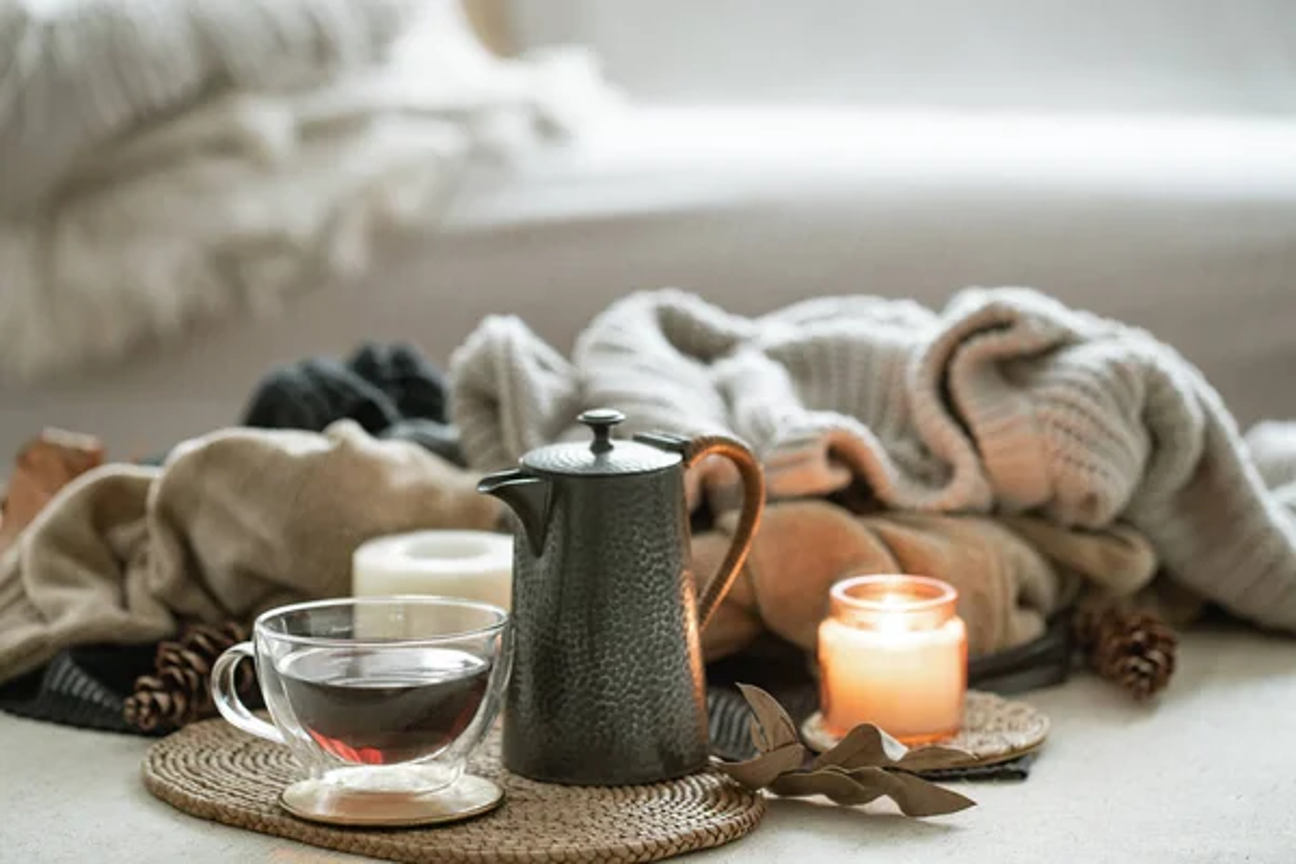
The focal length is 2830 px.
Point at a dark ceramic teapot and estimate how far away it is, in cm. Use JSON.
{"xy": [612, 605], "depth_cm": 129.2}
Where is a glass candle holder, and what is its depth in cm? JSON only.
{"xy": [893, 657], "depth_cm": 137.6}
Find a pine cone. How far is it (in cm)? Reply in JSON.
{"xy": [186, 679], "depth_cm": 142.2}
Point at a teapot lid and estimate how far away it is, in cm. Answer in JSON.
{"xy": [601, 452], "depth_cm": 131.1}
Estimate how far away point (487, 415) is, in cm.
156.8
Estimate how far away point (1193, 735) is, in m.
1.426
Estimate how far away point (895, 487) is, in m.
1.520
